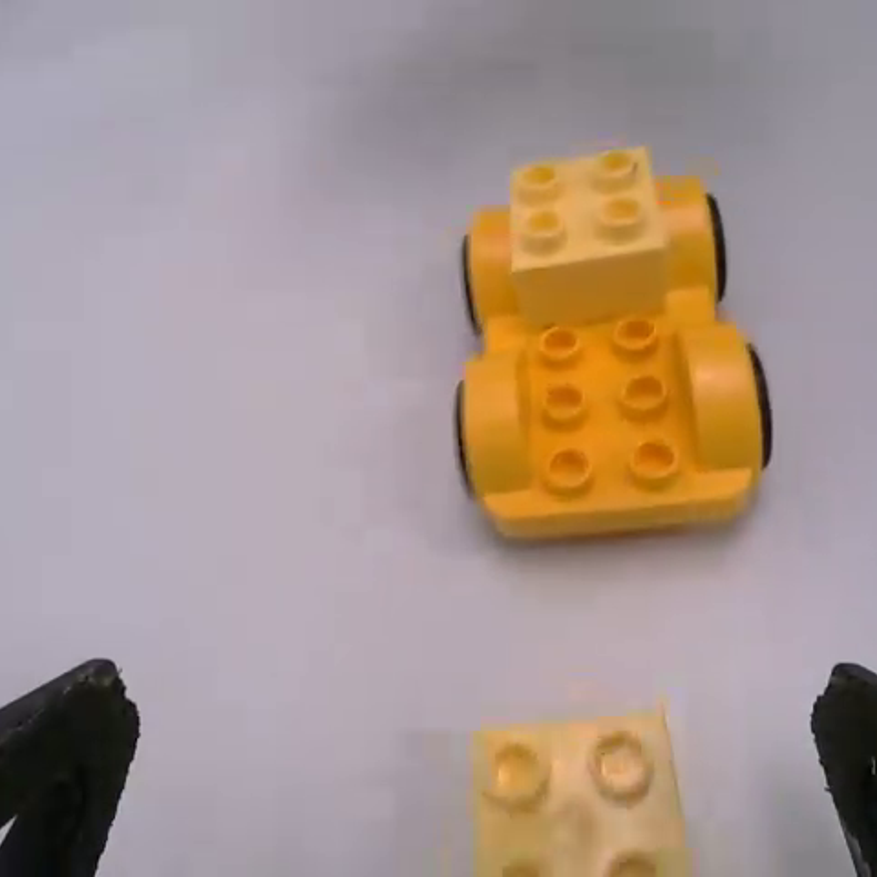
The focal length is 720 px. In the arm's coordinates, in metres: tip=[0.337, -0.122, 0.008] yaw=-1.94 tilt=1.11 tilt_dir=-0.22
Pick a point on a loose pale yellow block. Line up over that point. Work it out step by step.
Loose pale yellow block: at (570, 804)
Where the gripper would land: (513, 745)
Error right in the picture ~ 0.008 m
Error up in the picture ~ -0.009 m
Picture right, in the arm's axes = (cos(yaw), sin(yaw)) = (cos(-1.94), sin(-1.94)) = (-0.361, -0.933)
Picture up, in the arm's axes = (-sin(yaw), cos(yaw)) = (0.933, -0.361)
Move = error right * picture right + error up * picture up = 0.008 * (-0.361, -0.933) + (-0.009) * (0.933, -0.361) = (-0.011, -0.004) m
Target = tip + move = (0.337, -0.122) + (-0.011, -0.004) = (0.326, -0.126) m
Length of the move = sqrt((-0.011)**2 + (-0.004)**2) = 0.012 m
Lined up to begin with (within 0.02 m)? 0.012 < 0.02, so yes
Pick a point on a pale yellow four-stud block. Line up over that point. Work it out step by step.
Pale yellow four-stud block: at (592, 273)
Where the gripper would land: (513, 745)
Error right in the picture ~ 0.024 m
Error up in the picture ~ 0.089 m
Picture right, in the arm's axes = (cos(yaw), sin(yaw)) = (cos(-1.94), sin(-1.94)) = (-0.361, -0.933)
Picture up, in the arm's axes = (-sin(yaw), cos(yaw)) = (0.933, -0.361)
Move = error right * picture right + error up * picture up = 0.024 * (-0.361, -0.933) + 0.089 * (0.933, -0.361) = (0.074, -0.055) m
Target = tip + move = (0.337, -0.122) + (0.074, -0.055) = (0.411, -0.177) m
Length of the move = sqrt(0.074**2 + (-0.055)**2) = 0.092 m
Lined up to begin with (within 0.02 m)? 0.092 >= 0.02, so no
